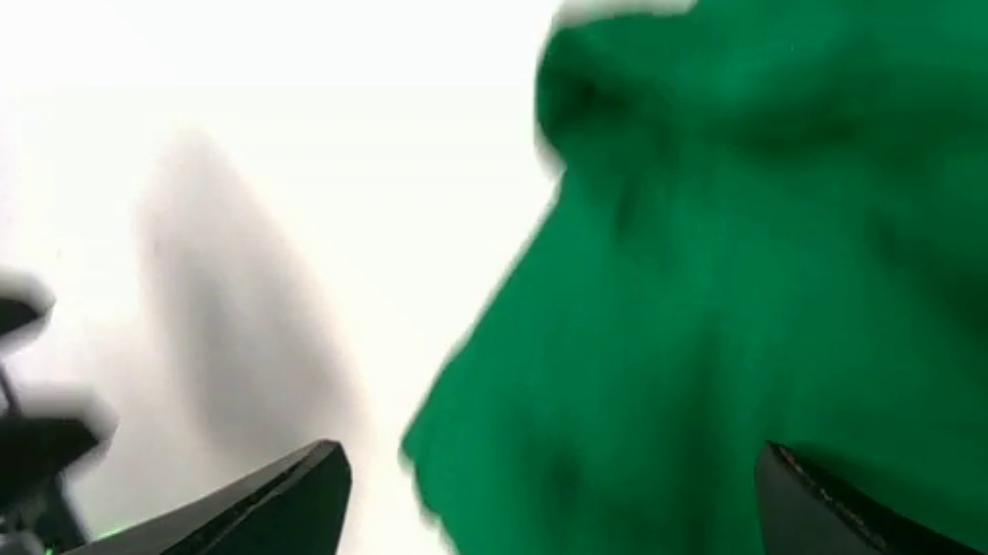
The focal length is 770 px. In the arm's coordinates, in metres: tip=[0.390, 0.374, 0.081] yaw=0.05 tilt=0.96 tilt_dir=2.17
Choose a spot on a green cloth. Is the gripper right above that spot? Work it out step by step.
Green cloth: at (875, 224)
Spot straight below the gripper: (649, 431)
Offset right in the image ≈ 0.049 m
Offset up in the image ≈ 0.047 m
Image right, in the arm's axes = (cos(yaw), sin(yaw)) = (cos(0.05), sin(0.05)) = (0.999, 0.050)
Image up, in the arm's axes = (-sin(yaw), cos(yaw)) = (-0.050, 0.999)
Move = offset right * image right + offset up * image up = 0.049 * (0.999, 0.050) + 0.047 * (-0.050, 0.999) = (0.047, 0.049) m
Goal = tip + move = (0.390, 0.374) + (0.047, 0.049) = (0.437, 0.423) m
Length of the move = sqrt(0.047^2 + 0.049^2) = 0.068 m
Lined up (within 0.02 m)? 0.068 >= 0.02, so no
